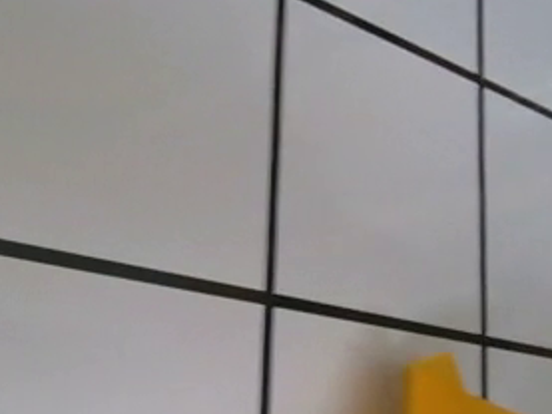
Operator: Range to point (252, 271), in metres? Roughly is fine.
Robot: Maybe 0.23 m.
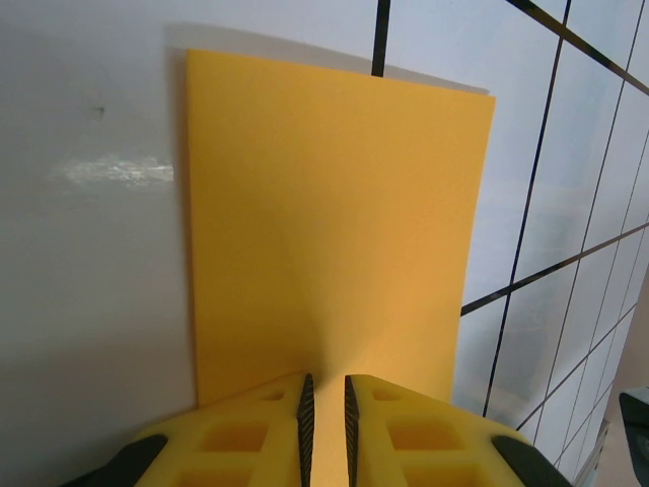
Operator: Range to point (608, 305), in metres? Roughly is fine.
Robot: Maybe 0.34 m.
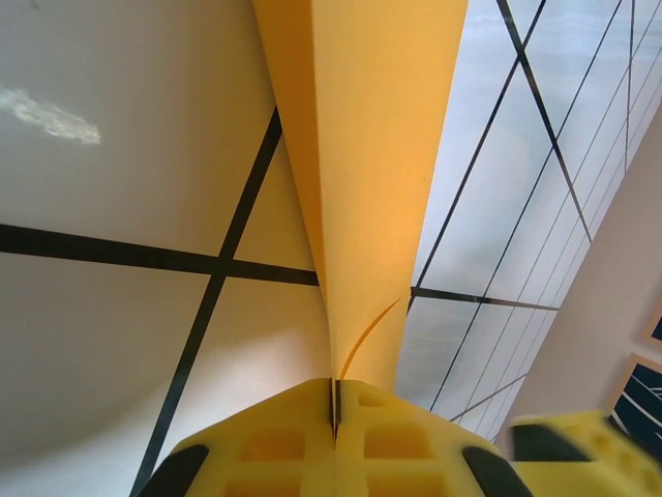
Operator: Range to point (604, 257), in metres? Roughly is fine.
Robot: Maybe 0.59 m.
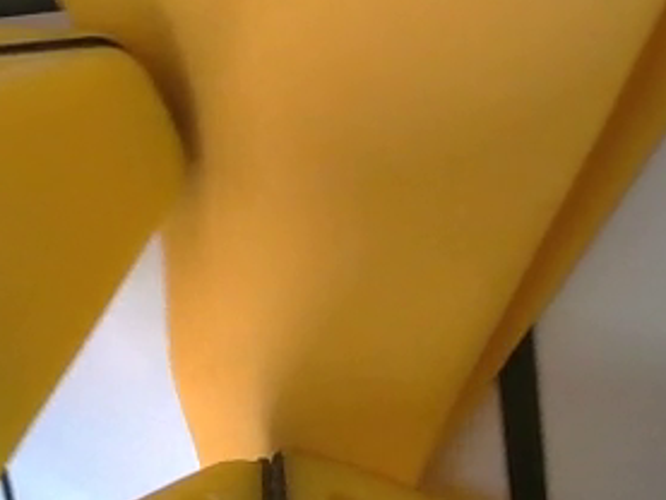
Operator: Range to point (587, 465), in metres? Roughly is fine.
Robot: Maybe 0.08 m.
